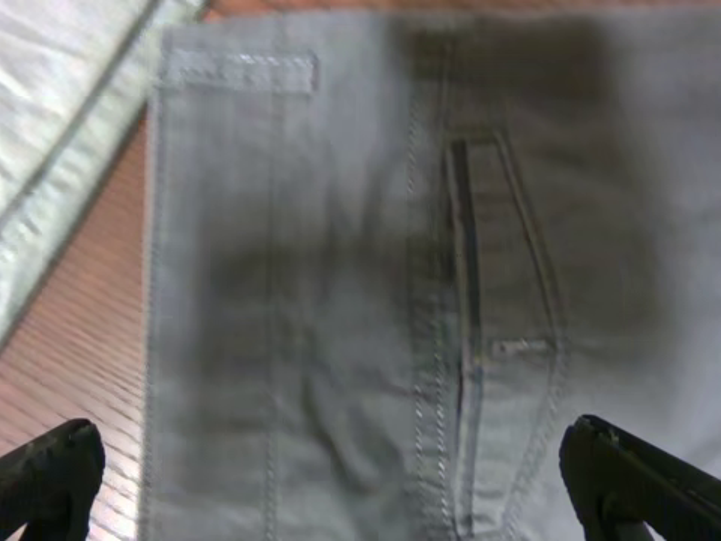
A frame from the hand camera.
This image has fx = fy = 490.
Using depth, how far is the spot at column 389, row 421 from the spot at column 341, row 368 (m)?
Somewhere around 0.023 m.

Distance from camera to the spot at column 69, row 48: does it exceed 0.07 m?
yes

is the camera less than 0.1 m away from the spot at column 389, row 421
no

